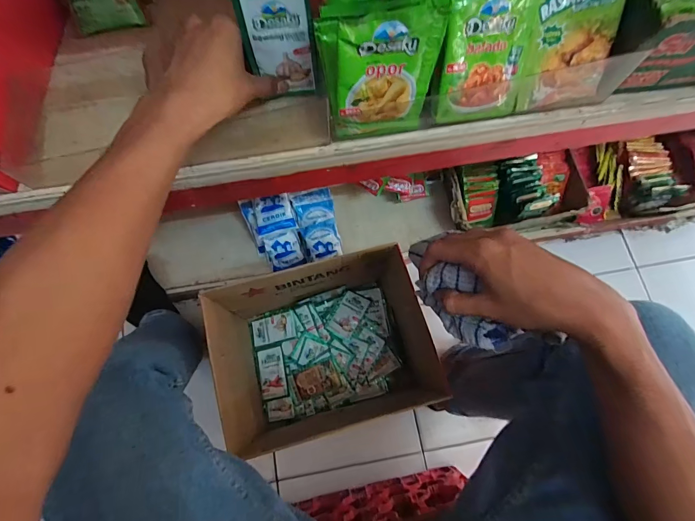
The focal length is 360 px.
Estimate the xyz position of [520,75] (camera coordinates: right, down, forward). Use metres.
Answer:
(0.173, -0.185, 0.358)

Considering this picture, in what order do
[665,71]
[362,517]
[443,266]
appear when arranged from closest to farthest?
[443,266]
[665,71]
[362,517]

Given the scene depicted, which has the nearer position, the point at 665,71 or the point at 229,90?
the point at 229,90

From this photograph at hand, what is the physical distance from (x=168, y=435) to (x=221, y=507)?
0.086 meters

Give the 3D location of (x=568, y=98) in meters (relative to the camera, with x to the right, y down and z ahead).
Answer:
(0.237, -0.174, 0.385)

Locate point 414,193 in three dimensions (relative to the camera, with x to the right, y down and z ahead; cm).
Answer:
(14.5, -14.5, 77.5)

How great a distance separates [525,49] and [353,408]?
642mm

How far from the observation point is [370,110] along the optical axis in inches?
13.44

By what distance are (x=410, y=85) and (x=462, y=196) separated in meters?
0.446

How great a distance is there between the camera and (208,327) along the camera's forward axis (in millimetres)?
533

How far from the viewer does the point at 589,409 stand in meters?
0.301

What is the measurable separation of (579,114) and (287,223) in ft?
1.623

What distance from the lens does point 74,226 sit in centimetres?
19.8

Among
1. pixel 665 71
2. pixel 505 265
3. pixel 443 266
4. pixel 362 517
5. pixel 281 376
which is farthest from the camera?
pixel 281 376

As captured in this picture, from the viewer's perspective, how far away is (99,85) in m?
0.387

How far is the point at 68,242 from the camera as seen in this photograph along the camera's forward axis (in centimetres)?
19.4

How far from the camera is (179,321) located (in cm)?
70.6

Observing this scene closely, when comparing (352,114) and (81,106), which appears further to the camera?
(81,106)

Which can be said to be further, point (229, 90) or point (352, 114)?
point (352, 114)

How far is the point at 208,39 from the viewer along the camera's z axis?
287 millimetres

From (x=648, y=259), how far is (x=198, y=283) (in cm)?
126.5

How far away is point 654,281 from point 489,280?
4.001ft

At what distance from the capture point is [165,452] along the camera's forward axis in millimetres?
312
